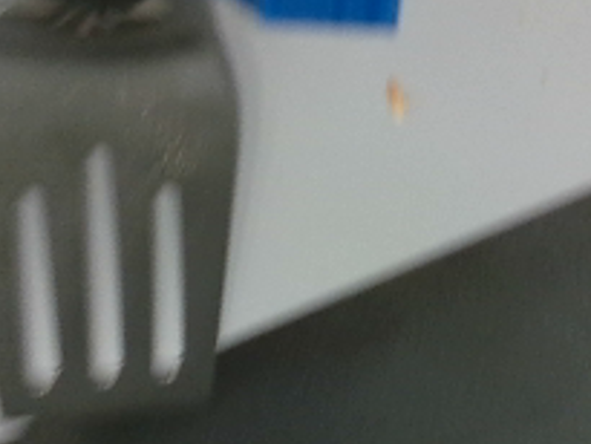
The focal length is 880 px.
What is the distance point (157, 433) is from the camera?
0.36m

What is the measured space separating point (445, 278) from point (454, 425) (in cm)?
6.7

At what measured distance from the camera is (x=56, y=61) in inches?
4.82

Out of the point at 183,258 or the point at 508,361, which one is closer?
the point at 183,258

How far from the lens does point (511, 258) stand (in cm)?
35.4

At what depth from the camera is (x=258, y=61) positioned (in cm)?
13.2

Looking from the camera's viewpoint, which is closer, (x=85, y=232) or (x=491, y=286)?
(x=85, y=232)

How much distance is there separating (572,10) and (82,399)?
11.5 cm

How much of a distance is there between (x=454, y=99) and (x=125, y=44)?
0.05m

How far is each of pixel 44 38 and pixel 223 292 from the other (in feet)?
0.19

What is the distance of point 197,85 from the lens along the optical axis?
0.13 meters

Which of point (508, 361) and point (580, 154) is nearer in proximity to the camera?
point (580, 154)

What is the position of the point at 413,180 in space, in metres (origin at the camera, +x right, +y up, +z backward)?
(0.021, 0.007, -0.154)

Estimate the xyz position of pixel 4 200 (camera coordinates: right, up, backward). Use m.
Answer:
(-0.044, 0.003, -0.137)

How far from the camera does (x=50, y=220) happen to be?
0.14 m

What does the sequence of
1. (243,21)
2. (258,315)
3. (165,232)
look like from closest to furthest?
(243,21) < (165,232) < (258,315)

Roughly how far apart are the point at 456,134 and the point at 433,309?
0.690 feet

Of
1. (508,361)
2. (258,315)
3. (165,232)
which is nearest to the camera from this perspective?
(165,232)

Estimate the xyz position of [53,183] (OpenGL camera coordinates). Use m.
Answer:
(-0.037, 0.006, -0.136)

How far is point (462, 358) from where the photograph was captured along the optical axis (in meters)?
0.33

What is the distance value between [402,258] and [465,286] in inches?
7.62

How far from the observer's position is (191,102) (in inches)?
5.15

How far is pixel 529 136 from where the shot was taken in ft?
0.50
